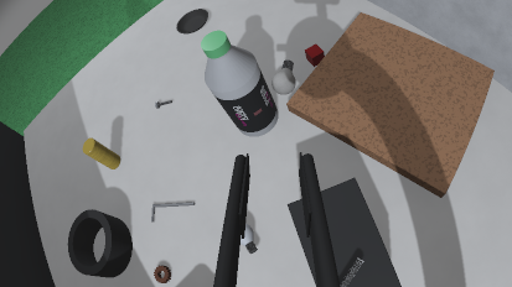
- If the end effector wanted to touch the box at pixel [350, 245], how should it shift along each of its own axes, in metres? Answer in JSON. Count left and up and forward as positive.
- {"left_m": -0.067, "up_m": -0.131, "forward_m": 0.059}
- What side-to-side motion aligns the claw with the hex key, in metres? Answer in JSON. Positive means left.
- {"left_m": 0.149}
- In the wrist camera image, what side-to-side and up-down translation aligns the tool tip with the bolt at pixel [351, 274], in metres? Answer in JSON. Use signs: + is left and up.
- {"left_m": -0.064, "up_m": -0.139}
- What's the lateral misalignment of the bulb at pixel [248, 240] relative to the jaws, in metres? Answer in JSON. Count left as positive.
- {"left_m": 0.031}
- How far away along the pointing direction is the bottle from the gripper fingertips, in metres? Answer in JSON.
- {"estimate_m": 0.203}
